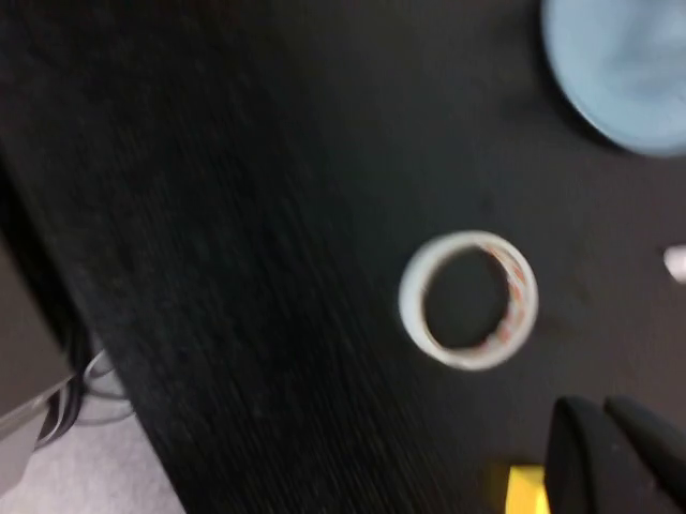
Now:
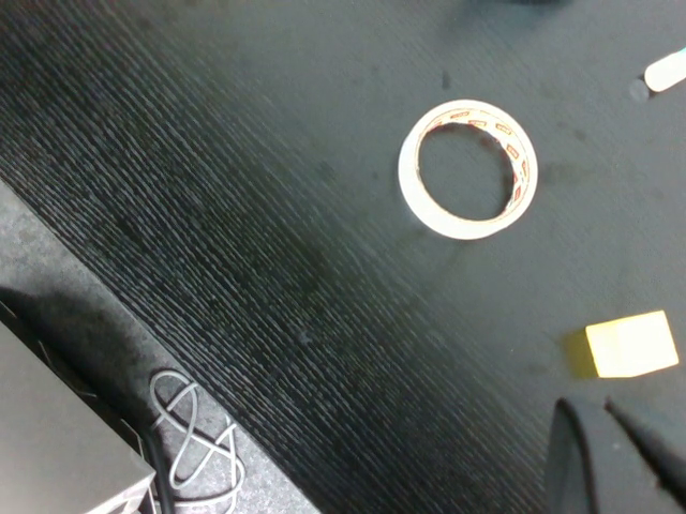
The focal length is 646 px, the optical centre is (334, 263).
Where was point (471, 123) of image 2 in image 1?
[492, 254]
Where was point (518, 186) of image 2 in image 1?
[505, 327]
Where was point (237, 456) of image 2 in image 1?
hidden
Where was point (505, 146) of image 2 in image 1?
[513, 284]
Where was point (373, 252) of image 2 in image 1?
[351, 349]
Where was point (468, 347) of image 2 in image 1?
[402, 460]
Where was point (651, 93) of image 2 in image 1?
[665, 270]
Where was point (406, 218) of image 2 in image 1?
[394, 326]
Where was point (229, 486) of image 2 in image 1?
hidden
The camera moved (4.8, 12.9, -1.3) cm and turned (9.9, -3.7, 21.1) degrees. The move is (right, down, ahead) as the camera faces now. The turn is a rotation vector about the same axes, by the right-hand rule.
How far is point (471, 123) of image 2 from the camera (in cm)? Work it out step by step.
In image 1: (492, 254)
Lens distortion: small
Corrected for the turn = (492, 254) rotated by (-9.9, 3.7, -21.1) degrees = (543, 299)
Disparity in y = 299 - 123 = 176 px
Pixels from centre = 299 - 263 = 36 px
Depth = (focal length * move down - pixels from centre * move ahead) / disparity = (646 * 12.9 - 36 * (-1.3)) / 176 = (8333.4 - (-46.8)) / 176 = 8380.2 / 176 = 47.6 cm
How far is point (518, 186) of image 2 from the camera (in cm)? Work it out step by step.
In image 1: (505, 327)
Lens distortion: small
Corrected for the turn = (505, 327) rotated by (-9.9, 3.7, -21.1) degrees = (587, 365)
Disparity in y = 365 - 186 = 179 px
Pixels from centre = 365 - 263 = 102 px
Depth = (focal length * move down - pixels from centre * move ahead) / disparity = (646 * 12.9 - 102 * (-1.3)) / 179 = (8333.4 - (-132.6)) / 179 = 8466 / 179 = 47.3 cm
